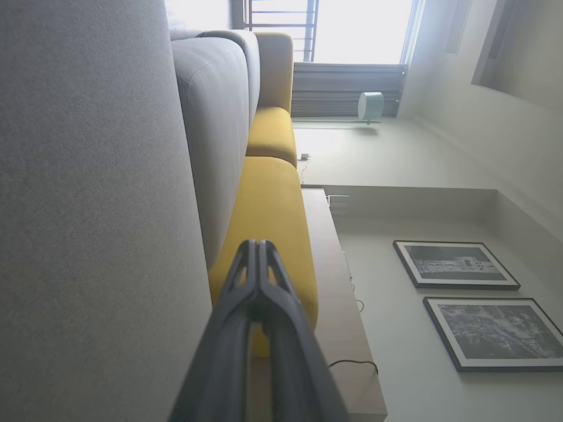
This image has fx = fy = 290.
camera depth of the wooden shelf located at x=343, y=305 = 1.2 metres
camera depth of the point at x=555, y=65 = 1.9 metres
3D distance between the point at x=27, y=271 and the wooden shelf located at x=343, y=305 = 1.2 metres
